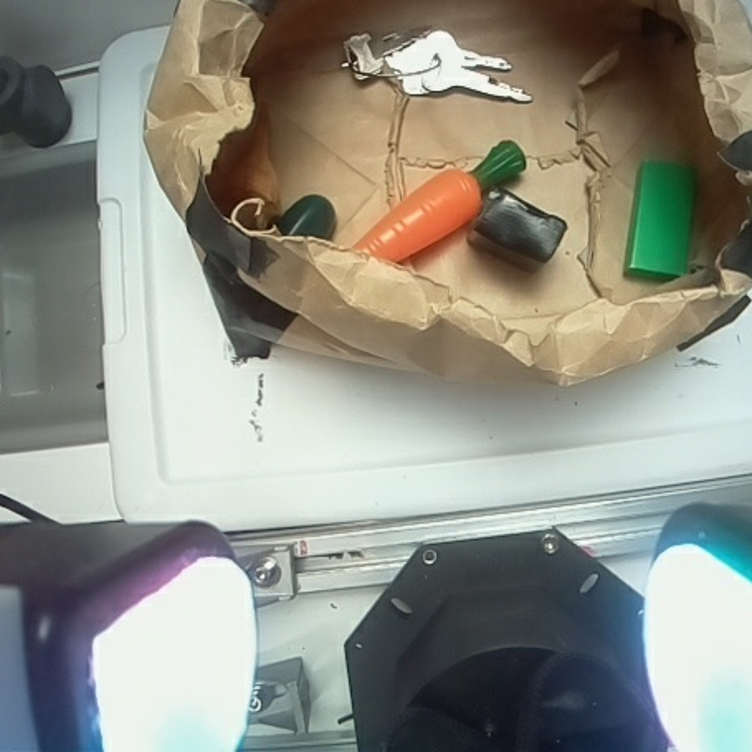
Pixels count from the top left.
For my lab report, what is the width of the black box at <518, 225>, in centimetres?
I'd put it at 2.6 cm.
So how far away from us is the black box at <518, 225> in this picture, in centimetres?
25.4 cm from the camera.
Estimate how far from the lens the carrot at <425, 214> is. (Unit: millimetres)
The depth is 276 mm.
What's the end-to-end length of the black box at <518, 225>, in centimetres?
It's about 3.9 cm long.
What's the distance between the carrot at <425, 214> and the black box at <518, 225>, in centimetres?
My estimate is 5.0 cm.
